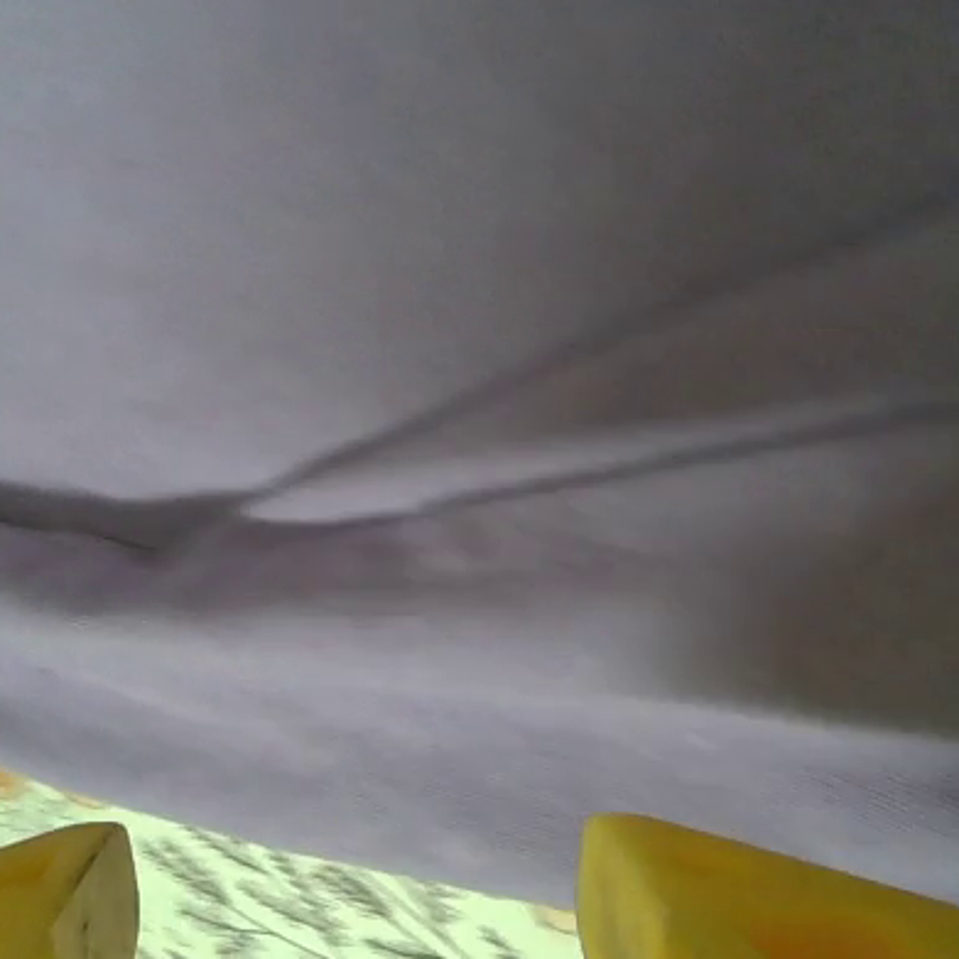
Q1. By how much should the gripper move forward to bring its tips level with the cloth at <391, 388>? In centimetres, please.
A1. Around 5.1 centimetres

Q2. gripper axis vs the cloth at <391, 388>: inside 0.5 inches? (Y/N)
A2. N

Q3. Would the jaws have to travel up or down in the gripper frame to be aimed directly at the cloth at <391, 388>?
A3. Up

